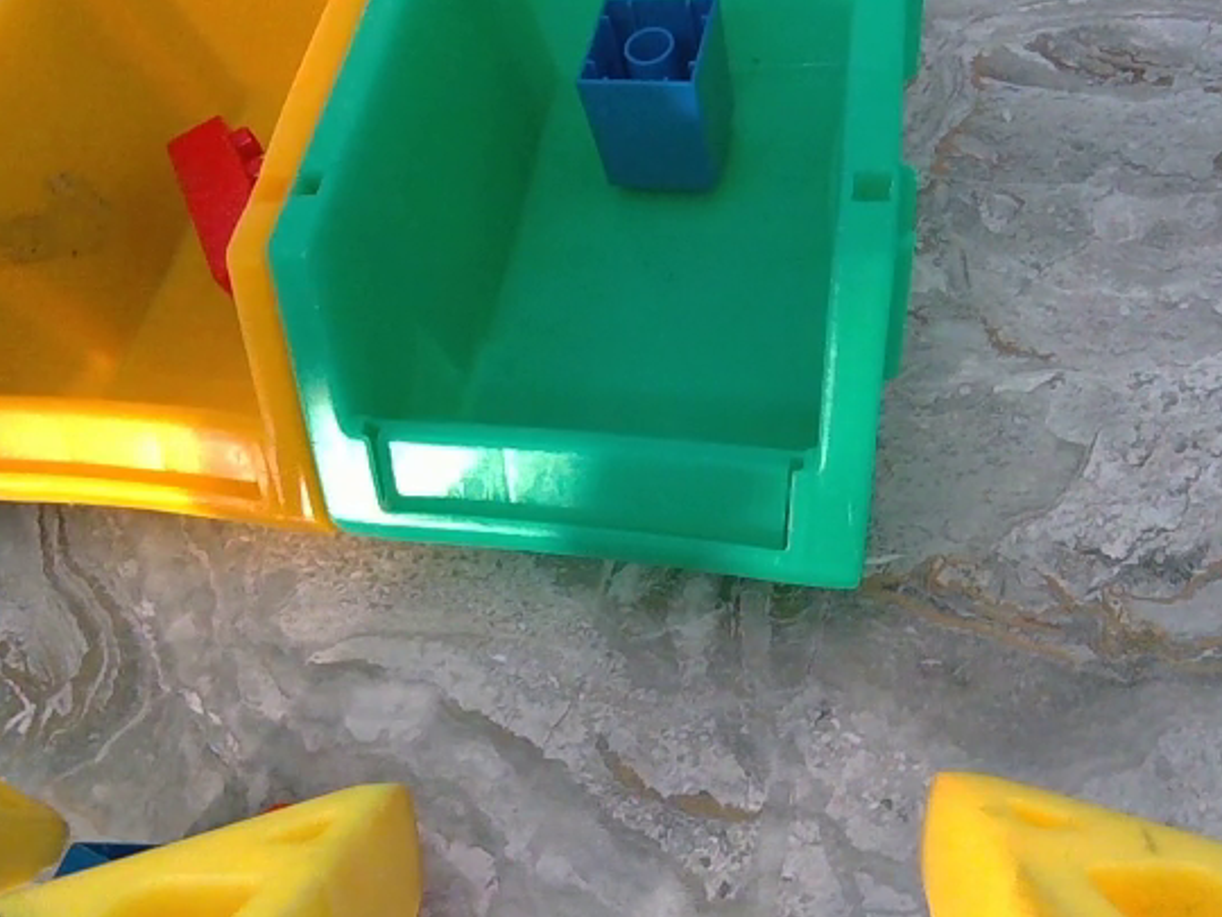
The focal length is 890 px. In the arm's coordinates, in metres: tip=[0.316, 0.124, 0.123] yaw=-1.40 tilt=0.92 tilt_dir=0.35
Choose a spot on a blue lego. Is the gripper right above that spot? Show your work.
Blue lego: at (655, 89)
Spot straight below the gripper: (782, 868)
Error right in the image ≈ -0.014 m
Error up in the image ≈ 0.177 m
Image right, in the arm's axes = (cos(yaw), sin(yaw)) = (cos(-1.40), sin(-1.40)) = (0.170, -0.985)
Image up, in the arm's axes = (-sin(yaw), cos(yaw)) = (0.985, 0.170)
Move = error right * image right + error up * image up = -0.014 * (0.170, -0.985) + 0.177 * (0.985, 0.170) = (0.172, 0.044) m
Target = tip + move = (0.316, 0.124) + (0.172, 0.044) = (0.488, 0.168) m
Length of the move = sqrt(0.172^2 + 0.044^2) = 0.178 m
Lined up (within 0.02 m)? 0.178 >= 0.02, so no
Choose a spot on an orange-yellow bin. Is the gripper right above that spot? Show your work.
Orange-yellow bin: at (102, 374)
Spot straight below the gripper: (782, 868)
Error right in the image ≈ -0.196 m
Error up in the image ≈ 0.142 m
Image right, in the arm's axes = (cos(yaw), sin(yaw)) = (cos(-1.40), sin(-1.40)) = (0.170, -0.985)
Image up, in the arm's axes = (-sin(yaw), cos(yaw)) = (0.985, 0.170)
Move = error right * image right + error up * image up = -0.196 * (0.170, -0.985) + 0.142 * (0.985, 0.170) = (0.107, 0.217) m
Target = tip + move = (0.316, 0.124) + (0.107, 0.217) = (0.423, 0.341) m
Length of the move = sqrt(0.107^2 + 0.217^2) = 0.242 m
Lined up (within 0.02 m)? 0.242 >= 0.02, so no
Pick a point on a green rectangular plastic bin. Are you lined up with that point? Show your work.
Green rectangular plastic bin: at (551, 361)
Spot straight below the gripper: (782, 868)
Error right in the image ≈ -0.054 m
Error up in the image ≈ 0.130 m
Image right, in the arm's axes = (cos(yaw), sin(yaw)) = (cos(-1.40), sin(-1.40)) = (0.170, -0.985)
Image up, in the arm's axes = (-sin(yaw), cos(yaw)) = (0.985, 0.170)
Move = error right * image right + error up * image up = -0.054 * (0.170, -0.985) + 0.130 * (0.985, 0.170) = (0.119, 0.075) m
Target = tip + move = (0.316, 0.124) + (0.119, 0.075) = (0.435, 0.199) m
Length of the move = sqrt(0.119^2 + 0.075^2) = 0.141 m
Lined up (within 0.02 m)? 0.141 >= 0.02, so no
